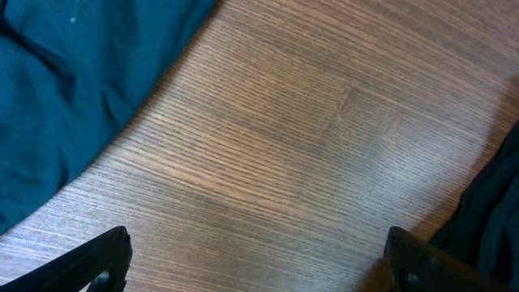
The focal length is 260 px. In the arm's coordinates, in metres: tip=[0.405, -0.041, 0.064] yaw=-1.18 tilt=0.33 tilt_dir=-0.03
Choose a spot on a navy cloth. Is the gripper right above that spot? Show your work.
Navy cloth: pixel (89, 49)
Where the gripper would land: (241, 181)
Gap right in the image ≈ -0.075 m
Gap up in the image ≈ 0.073 m
Image right, in the arm's axes = (cos(yaw), sin(yaw)) = (cos(-1.18), sin(-1.18)) = (0.381, -0.925)
Image up, in the arm's axes = (-sin(yaw), cos(yaw)) = (0.925, 0.381)
Move = gap right · image right + gap up · image up = -0.075 · (0.381, -0.925) + 0.073 · (0.925, 0.381) = (0.039, 0.097) m
Target = tip + move = (0.405, -0.041) + (0.039, 0.097) = (0.444, 0.056) m
Distance to move = √(0.039² + 0.097²) = 0.105 m
Lined up (within 0.02 m)? 0.105 ≥ 0.02, so no
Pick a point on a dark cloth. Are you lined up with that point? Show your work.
Dark cloth: pixel (478, 236)
Where the gripper would land: (241, 181)
Gap right in the image ≈ 0.182 m
Gap up in the image ≈ -0.049 m
Image right, in the arm's axes = (cos(yaw), sin(yaw)) = (cos(-1.18), sin(-1.18)) = (0.381, -0.925)
Image up, in the arm's axes = (-sin(yaw), cos(yaw)) = (0.925, 0.381)
Move = gap right · image right + gap up · image up = 0.182 · (0.381, -0.925) + (-0.049) · (0.925, 0.381) = (0.024, -0.187) m
Target = tip + move = (0.405, -0.041) + (0.024, -0.187) = (0.429, -0.228) m
Distance to move = √(0.024² + (-0.187)²) = 0.189 m
Lined up (within 0.02 m)? 0.189 ≥ 0.02, so no
